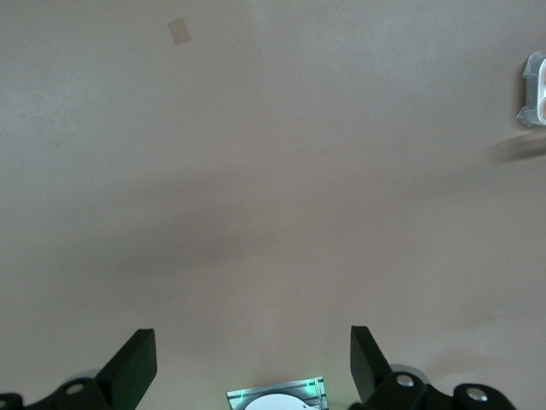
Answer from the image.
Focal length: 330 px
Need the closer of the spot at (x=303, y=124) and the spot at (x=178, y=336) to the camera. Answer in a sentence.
The closer one is the spot at (x=303, y=124).

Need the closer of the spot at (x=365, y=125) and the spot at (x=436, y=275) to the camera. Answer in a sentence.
The closer one is the spot at (x=365, y=125).

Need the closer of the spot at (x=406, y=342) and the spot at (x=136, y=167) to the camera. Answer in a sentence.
The closer one is the spot at (x=136, y=167).

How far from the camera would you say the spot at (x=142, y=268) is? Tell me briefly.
563 mm, roughly.

